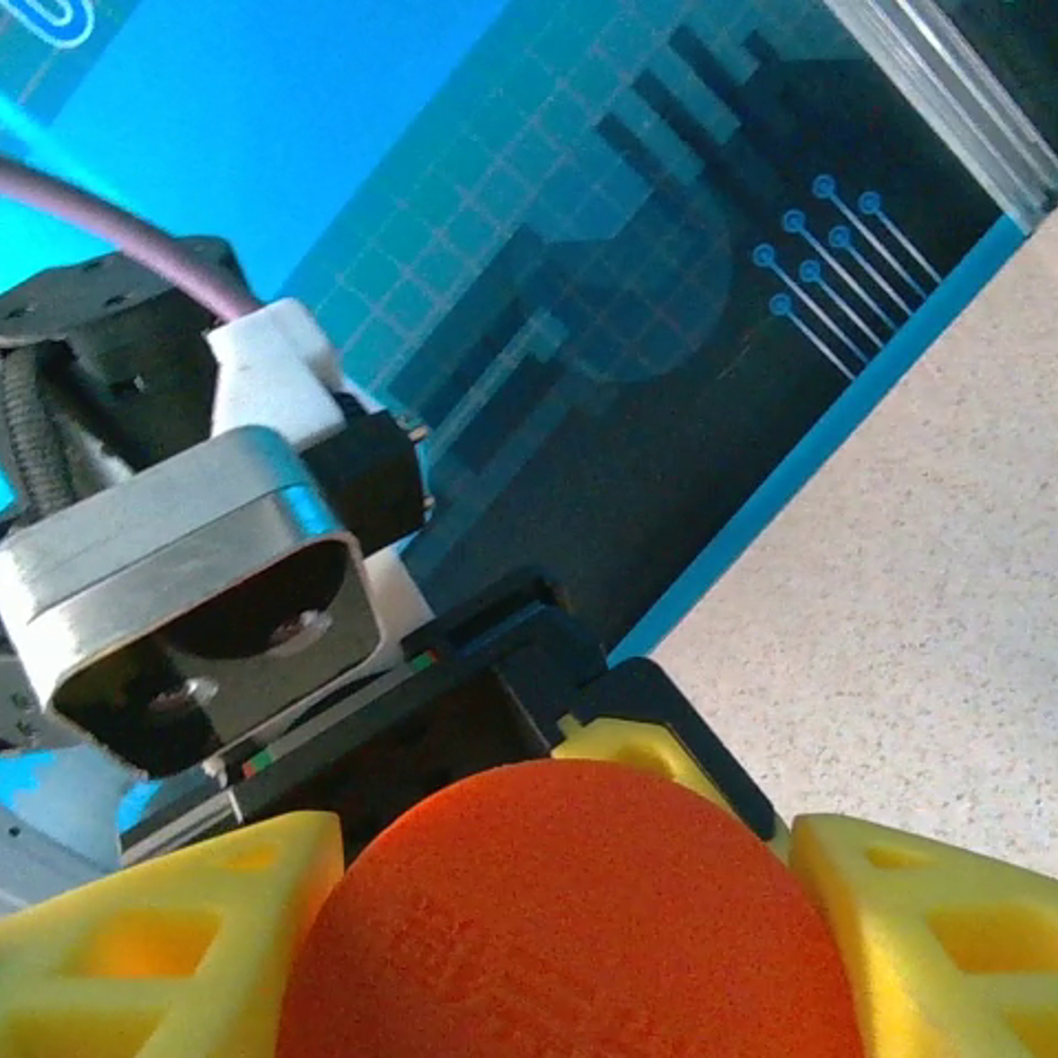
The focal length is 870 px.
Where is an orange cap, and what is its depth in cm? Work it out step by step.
Location: (578, 909)
Opposite edges: (322, 909), (814, 909)
Span in the image = 814 - 322 = 492 px
Physical span ≈ 4.3 cm
Distance = focal length · physical span / span in the image = 870 · 4.3 / 492 = 7.6 cm
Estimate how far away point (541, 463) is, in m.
0.73
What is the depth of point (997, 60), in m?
0.66
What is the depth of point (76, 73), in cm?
61.2
